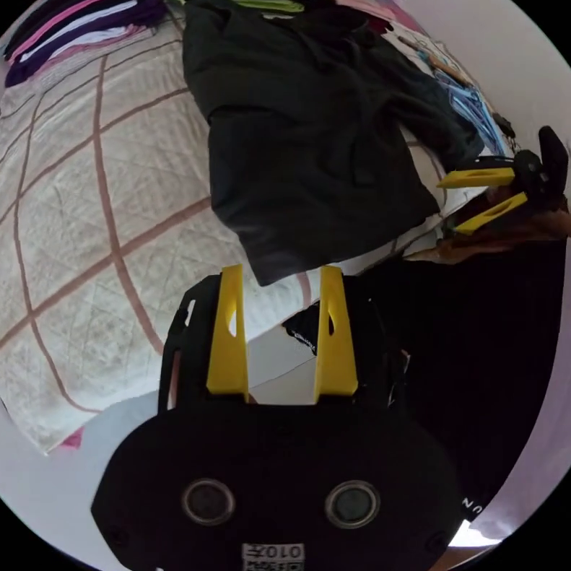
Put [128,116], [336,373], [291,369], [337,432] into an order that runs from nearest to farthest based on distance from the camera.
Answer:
[337,432], [336,373], [128,116], [291,369]

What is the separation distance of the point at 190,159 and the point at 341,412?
1.013 feet

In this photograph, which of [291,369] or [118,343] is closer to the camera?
[118,343]

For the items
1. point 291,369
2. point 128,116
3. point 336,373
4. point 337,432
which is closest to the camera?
point 337,432

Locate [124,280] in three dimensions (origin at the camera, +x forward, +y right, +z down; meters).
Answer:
(0.205, -0.202, -0.003)

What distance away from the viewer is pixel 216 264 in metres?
0.23

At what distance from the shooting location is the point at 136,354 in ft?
0.70

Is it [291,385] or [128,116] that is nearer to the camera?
[128,116]

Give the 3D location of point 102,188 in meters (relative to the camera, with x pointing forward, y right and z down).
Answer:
(0.193, -0.262, -0.135)

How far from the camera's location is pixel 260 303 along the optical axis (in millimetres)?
261

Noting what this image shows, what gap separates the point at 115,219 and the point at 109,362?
0.646ft

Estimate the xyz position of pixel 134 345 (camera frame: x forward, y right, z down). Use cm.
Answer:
(21.1, -19.3, 8.1)

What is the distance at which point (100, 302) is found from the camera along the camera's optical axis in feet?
0.65

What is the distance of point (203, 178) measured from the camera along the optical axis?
0.758 feet

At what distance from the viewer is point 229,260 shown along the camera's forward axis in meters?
0.24

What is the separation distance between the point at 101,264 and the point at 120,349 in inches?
4.56

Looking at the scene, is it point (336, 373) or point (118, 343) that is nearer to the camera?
point (336, 373)

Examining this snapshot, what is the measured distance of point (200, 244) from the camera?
0.23m

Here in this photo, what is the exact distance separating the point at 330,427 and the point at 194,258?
0.23 metres

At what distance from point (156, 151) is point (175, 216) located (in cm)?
11.1

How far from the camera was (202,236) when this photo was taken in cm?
23.0

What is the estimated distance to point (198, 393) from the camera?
0.201 feet

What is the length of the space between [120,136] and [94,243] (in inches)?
6.89
